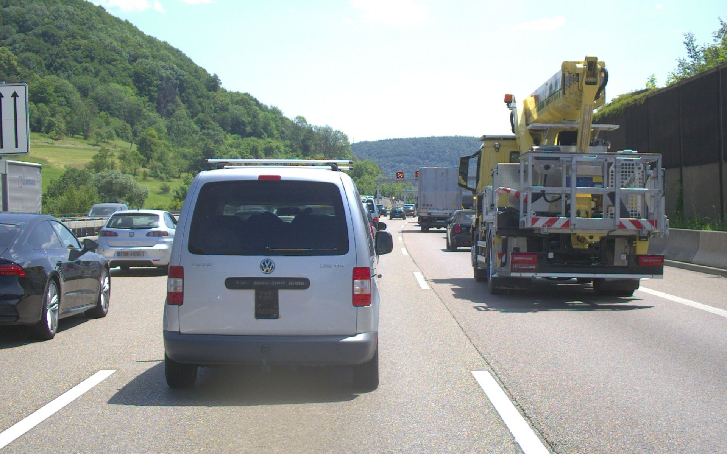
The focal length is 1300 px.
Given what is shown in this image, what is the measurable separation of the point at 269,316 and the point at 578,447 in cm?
262

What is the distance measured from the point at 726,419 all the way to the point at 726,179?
98.0 ft

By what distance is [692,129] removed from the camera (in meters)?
42.4

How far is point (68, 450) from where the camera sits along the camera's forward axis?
26.5 feet

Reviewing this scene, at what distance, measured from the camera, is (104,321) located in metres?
16.8

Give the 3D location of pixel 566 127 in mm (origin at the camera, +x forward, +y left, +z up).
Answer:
(20993, -3321, 1526)

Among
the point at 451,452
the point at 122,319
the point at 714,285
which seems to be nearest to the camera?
the point at 451,452

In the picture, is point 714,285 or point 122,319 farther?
point 714,285

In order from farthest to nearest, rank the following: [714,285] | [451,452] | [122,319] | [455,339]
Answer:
[714,285] > [122,319] > [455,339] > [451,452]

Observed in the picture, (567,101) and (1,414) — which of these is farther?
(567,101)

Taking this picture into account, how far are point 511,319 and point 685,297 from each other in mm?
5449

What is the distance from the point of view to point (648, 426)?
29.2ft

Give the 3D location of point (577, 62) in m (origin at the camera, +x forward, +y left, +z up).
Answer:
(19.77, -3.29, 2.43)

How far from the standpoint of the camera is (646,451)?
8.11 m

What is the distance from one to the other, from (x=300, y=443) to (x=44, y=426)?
1.84 m

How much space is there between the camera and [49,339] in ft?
45.7

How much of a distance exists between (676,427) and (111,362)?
583 centimetres

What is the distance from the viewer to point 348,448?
8.06 metres

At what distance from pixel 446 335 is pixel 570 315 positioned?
3.48 meters

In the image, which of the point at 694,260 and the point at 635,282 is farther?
the point at 694,260

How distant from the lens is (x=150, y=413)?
30.9 ft

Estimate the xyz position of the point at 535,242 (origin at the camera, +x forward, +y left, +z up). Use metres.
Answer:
(20.97, -2.82, -0.33)

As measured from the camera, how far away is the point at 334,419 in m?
9.26
